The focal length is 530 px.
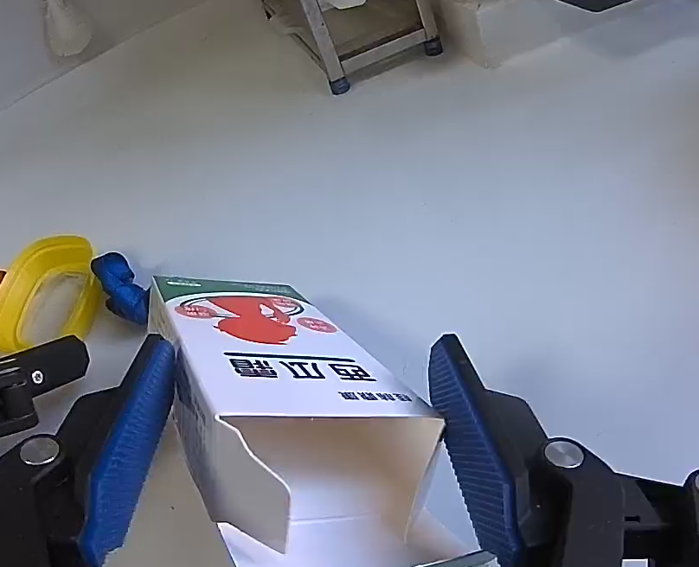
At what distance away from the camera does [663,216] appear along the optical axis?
0.19m

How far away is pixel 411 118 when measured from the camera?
0.28 metres

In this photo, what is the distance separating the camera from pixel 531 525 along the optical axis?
69 millimetres

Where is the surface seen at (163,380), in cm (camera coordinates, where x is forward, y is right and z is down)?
(10.6, -3.8, 2.1)

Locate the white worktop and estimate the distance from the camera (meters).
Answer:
(601,242), 0.194 meters

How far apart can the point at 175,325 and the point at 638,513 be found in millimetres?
106

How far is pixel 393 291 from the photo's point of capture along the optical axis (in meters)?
0.21

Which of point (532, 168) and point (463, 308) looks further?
point (532, 168)

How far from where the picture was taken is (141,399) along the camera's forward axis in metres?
0.09

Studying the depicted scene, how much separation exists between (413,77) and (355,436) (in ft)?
0.89

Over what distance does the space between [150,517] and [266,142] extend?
0.22 meters

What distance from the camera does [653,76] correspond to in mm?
251

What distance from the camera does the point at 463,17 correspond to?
288mm

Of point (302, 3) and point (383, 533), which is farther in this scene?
point (302, 3)

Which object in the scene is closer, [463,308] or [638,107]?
[463,308]

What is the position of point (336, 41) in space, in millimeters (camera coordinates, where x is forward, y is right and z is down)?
(313, -6, -153)

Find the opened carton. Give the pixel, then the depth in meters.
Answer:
(290, 398), 0.099 meters

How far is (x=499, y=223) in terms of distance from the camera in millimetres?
217

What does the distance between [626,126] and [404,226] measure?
4.95 inches
